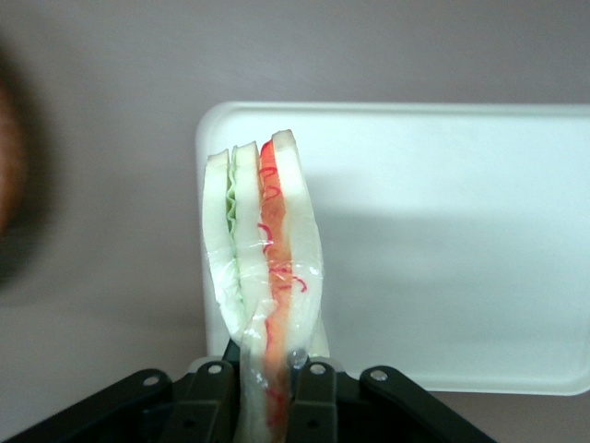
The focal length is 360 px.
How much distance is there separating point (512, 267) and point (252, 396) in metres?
0.306

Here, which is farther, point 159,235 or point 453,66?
point 159,235

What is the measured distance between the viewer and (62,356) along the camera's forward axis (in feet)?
1.208

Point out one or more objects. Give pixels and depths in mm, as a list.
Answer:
- sandwich [263, 278]: 135 mm
- tray [442, 250]: 330 mm

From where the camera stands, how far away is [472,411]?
14.46 inches

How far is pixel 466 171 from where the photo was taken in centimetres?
31.4

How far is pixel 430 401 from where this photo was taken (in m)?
0.100

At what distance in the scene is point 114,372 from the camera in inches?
14.61

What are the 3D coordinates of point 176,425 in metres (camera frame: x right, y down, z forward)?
(-0.029, 0.048, 0.086)

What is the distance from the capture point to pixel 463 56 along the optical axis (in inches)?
11.55

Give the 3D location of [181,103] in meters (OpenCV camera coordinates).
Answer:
(-0.101, -0.106, 0.309)

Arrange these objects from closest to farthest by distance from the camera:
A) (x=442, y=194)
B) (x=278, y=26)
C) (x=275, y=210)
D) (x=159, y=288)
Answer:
1. (x=275, y=210)
2. (x=278, y=26)
3. (x=442, y=194)
4. (x=159, y=288)

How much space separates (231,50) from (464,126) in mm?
208

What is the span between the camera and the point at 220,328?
35.4 centimetres

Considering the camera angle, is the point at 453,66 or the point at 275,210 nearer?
the point at 275,210

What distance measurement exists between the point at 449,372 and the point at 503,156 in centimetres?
21.5

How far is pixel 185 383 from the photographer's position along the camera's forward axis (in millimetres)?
111

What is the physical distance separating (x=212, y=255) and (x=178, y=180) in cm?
20.0
